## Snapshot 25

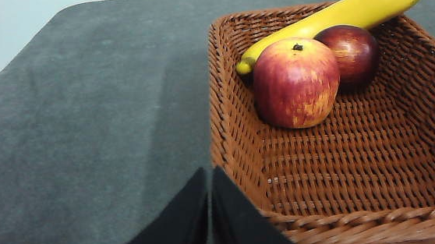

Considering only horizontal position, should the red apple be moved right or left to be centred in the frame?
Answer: left
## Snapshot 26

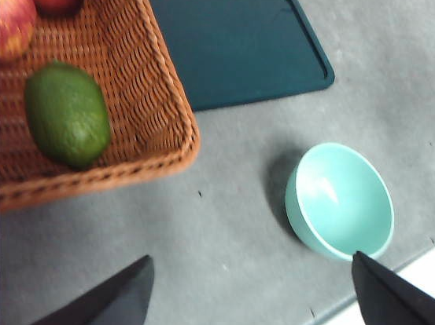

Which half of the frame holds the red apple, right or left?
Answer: left
